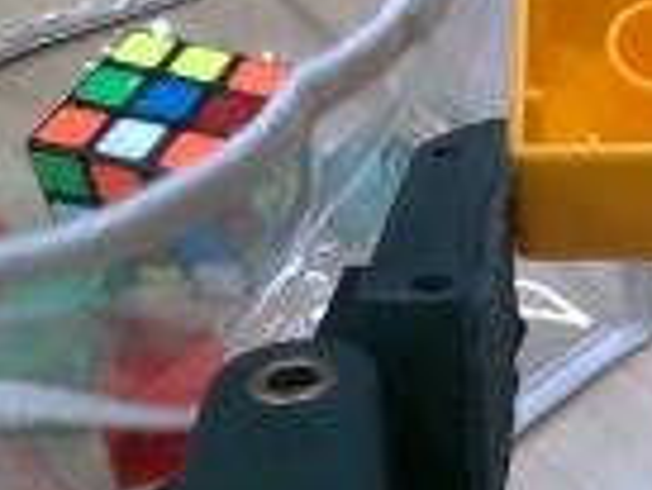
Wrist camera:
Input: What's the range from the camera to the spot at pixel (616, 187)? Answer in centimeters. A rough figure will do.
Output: Around 8 centimeters
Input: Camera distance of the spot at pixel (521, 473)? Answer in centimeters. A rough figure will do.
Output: Around 29 centimeters
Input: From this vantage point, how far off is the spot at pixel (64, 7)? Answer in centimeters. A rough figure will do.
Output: Around 44 centimeters
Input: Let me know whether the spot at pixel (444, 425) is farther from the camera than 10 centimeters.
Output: No
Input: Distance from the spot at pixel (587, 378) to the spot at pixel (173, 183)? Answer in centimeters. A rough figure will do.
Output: Around 21 centimeters
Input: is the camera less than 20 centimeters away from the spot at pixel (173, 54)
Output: No
